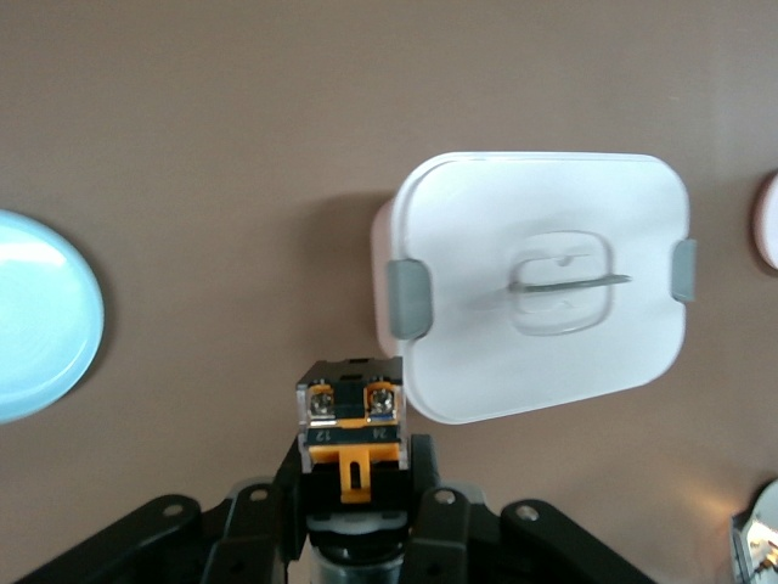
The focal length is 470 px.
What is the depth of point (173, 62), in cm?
44.3
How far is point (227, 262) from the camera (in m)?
0.481
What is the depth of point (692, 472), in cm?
75.9
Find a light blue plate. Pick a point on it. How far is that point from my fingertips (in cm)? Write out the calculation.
Where the fingertips would meet: at (363, 475), depth ≈ 16.4 cm
Light blue plate: at (50, 291), depth ≈ 42.5 cm
Forward = object depth - fingertip depth = 42.5 - 16.4 = 26.1 cm
Right of the fingertips ≈ -30.1 cm
Down from the fingertips ≈ -6.7 cm
Straight-line distance = √(forward² + right² + down²) = √(26.1² + (-30.1)² + (-6.7)²) = 40.4 cm
